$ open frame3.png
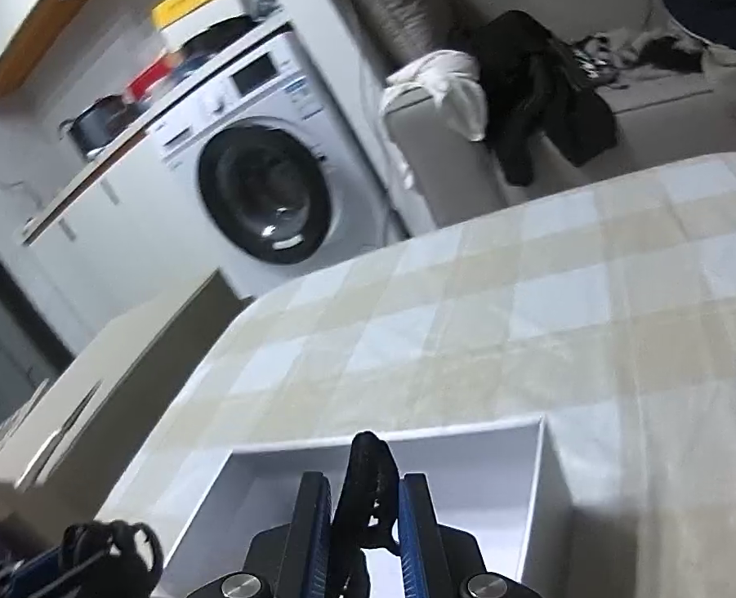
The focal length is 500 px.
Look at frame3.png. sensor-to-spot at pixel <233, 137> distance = 139.3 centimeters
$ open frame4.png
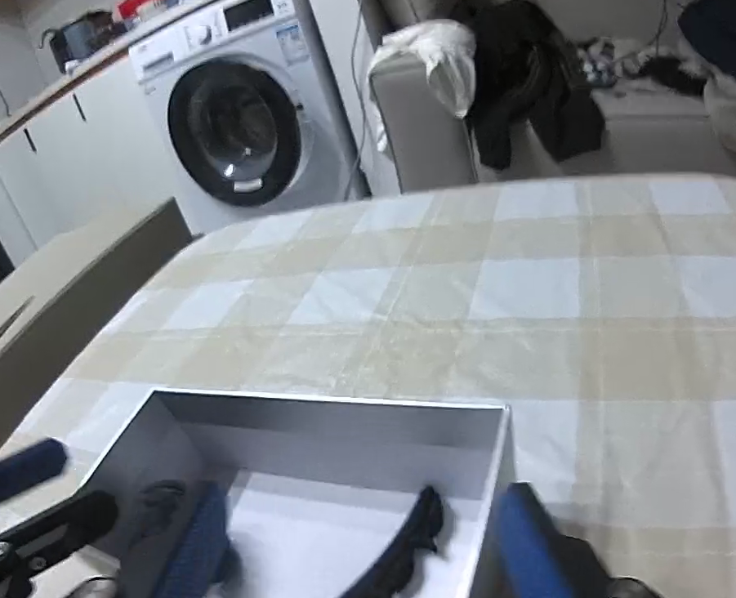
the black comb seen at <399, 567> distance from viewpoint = 18.4 centimeters
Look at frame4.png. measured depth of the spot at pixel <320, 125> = 134.2 centimeters
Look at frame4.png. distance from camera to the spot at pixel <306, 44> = 121.6 centimeters
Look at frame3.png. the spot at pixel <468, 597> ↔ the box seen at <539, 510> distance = 10.8 centimeters
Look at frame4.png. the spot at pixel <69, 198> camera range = 190.1 centimeters
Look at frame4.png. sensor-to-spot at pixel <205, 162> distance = 148.7 centimeters
